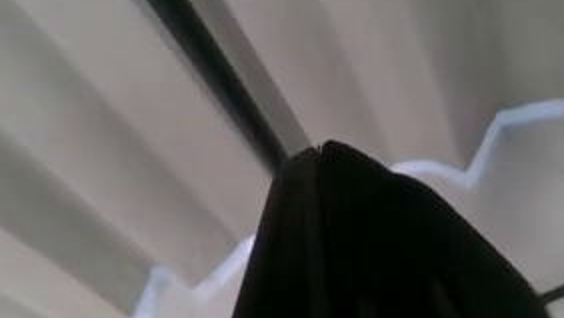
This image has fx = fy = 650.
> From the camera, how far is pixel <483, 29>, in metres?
1.210 m.
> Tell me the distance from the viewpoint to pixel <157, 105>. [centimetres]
110.2 cm.
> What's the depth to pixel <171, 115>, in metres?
1.128 m.
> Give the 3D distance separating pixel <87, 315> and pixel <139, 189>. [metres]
0.334 m.
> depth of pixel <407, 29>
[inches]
44.1 in.
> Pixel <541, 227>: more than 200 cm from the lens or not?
No.
